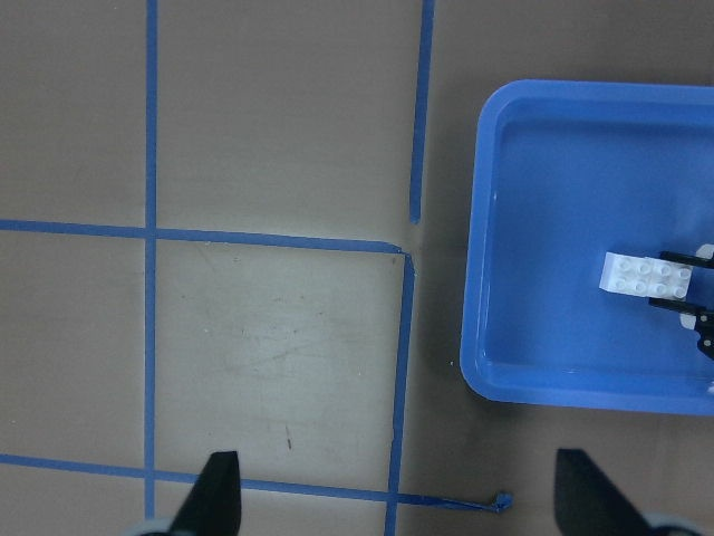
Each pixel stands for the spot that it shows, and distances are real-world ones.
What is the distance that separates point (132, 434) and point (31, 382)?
11.2cm

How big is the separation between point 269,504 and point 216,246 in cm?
25.7

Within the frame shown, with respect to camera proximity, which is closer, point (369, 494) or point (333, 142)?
point (333, 142)

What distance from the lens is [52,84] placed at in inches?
18.46

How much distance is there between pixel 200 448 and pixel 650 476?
42.5 cm

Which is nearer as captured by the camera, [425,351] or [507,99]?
[507,99]

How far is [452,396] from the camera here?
0.479 meters

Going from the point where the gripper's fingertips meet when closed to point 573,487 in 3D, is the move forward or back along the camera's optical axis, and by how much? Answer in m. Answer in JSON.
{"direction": "back", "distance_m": 0.028}

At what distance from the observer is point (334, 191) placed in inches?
18.23

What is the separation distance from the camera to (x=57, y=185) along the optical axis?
0.481 m

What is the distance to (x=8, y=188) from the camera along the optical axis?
48.5cm

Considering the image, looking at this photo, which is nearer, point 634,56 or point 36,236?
point 634,56

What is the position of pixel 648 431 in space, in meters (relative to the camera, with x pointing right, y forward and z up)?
(0.263, 0.470, -0.147)

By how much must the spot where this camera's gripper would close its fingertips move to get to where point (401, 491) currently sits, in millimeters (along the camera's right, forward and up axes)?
(27, 335, -155)

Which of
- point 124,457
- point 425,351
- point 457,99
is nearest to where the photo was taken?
point 457,99

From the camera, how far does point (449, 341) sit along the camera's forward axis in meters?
0.473

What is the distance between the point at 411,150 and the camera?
45.3 cm

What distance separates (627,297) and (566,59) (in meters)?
0.211

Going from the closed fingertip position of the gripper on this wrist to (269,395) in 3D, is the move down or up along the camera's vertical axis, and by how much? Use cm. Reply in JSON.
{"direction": "down", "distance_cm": 6.2}

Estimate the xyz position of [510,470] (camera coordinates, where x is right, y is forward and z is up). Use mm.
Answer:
(141, 485, -188)

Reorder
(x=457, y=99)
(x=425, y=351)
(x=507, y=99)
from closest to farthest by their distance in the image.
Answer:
1. (x=507, y=99)
2. (x=457, y=99)
3. (x=425, y=351)

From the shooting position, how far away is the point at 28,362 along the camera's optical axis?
507 mm

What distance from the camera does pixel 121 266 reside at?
487 mm

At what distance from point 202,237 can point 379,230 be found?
16.4 centimetres

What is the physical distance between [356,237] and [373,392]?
0.479 ft

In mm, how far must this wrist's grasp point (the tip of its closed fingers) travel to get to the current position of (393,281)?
313

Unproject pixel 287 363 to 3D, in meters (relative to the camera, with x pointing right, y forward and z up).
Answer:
(-0.068, 0.487, -0.088)
